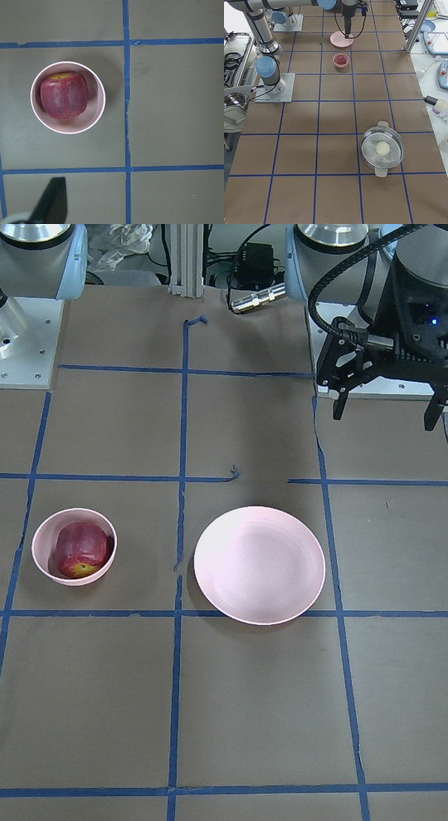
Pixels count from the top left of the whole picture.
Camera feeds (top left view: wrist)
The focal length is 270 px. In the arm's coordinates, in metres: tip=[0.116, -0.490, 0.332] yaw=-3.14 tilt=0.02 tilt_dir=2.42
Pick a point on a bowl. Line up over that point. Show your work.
Bowl: pixel (95, 113)
Going straight down, the gripper lands at: (132, 94)
Offset right in the picture ≈ -0.065 m
Offset up in the picture ≈ -0.027 m
Picture right, in the arm's axes = (cos(yaw), sin(yaw)) = (cos(-3.14), sin(-3.14)) = (-1.000, -0.002)
Picture up, in the arm's axes = (-sin(yaw), cos(yaw)) = (0.002, -1.000)
Move = offset right × picture right + offset up × picture up = -0.065 × (-1.000, -0.002) + (-0.027) × (0.002, -1.000) = (0.065, 0.027) m
Target = tip + move = (0.116, -0.490) + (0.065, 0.027) = (0.181, -0.463) m
Distance to move = √(0.065² + 0.027²) = 0.070 m
Lined up before moving (within 0.02 m)? 0.070 ≥ 0.02, so no
